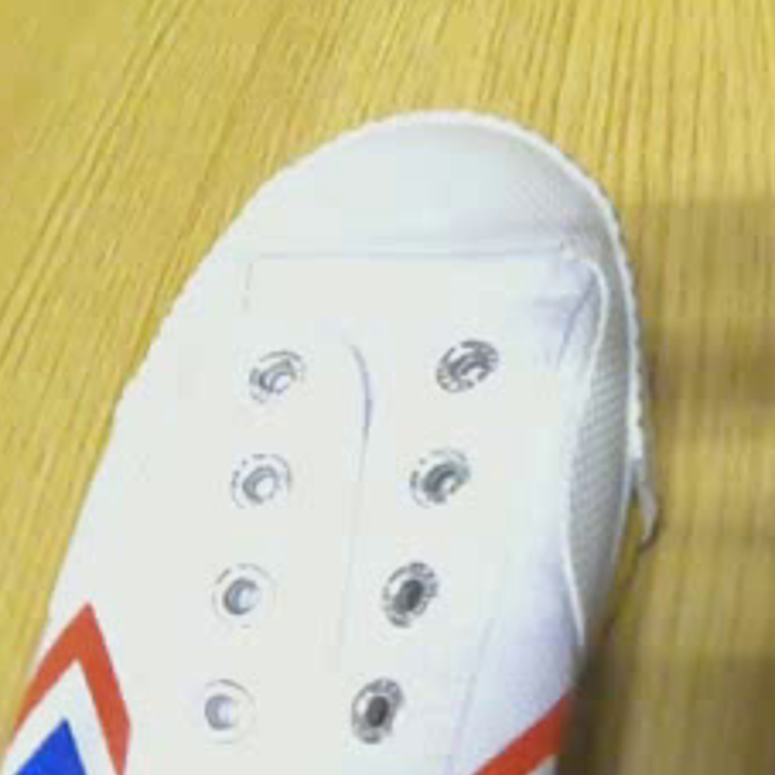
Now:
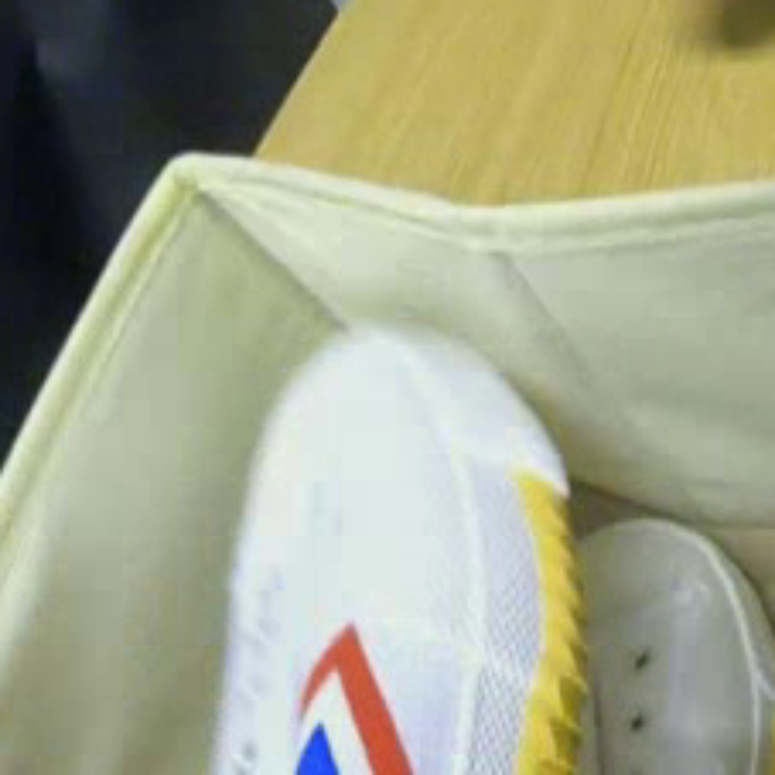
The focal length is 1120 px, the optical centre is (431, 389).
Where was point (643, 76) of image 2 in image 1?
out of view
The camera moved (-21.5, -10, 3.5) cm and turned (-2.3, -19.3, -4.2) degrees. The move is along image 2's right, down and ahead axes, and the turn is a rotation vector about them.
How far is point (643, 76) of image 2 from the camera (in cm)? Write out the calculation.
Match in image 1: out of view, so can't triangulate
Estimated depth ≈ 46.0 cm
